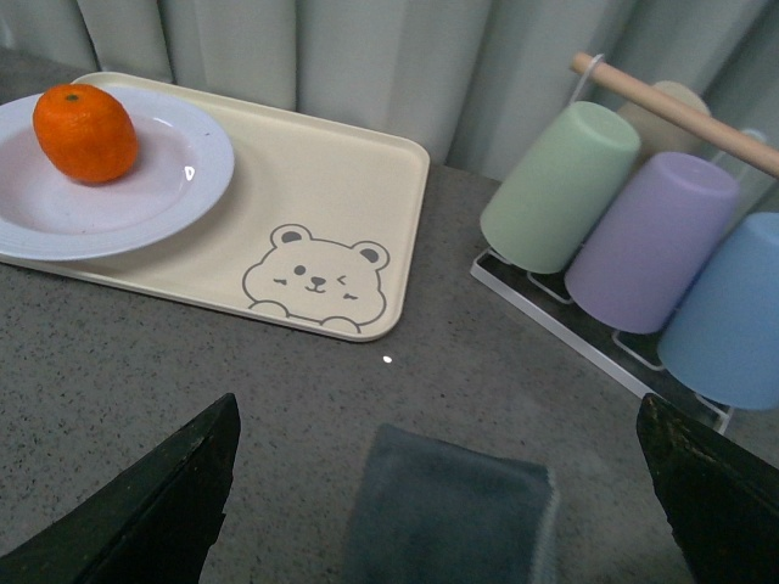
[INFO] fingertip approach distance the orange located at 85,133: 12.5 in.
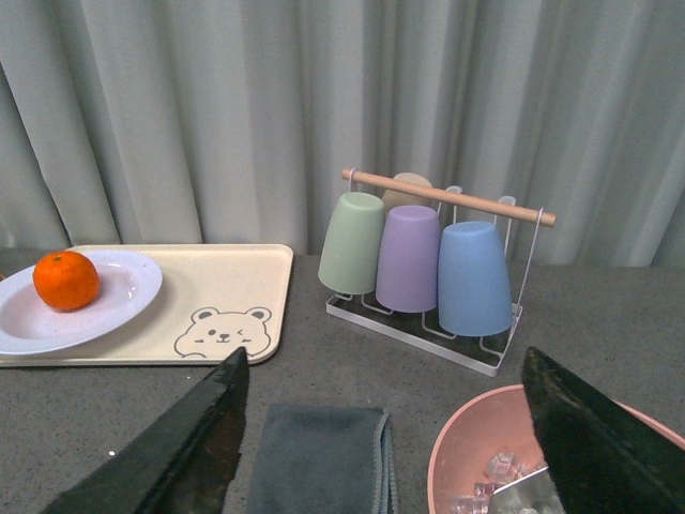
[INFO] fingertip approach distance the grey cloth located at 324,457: 6.4 in.
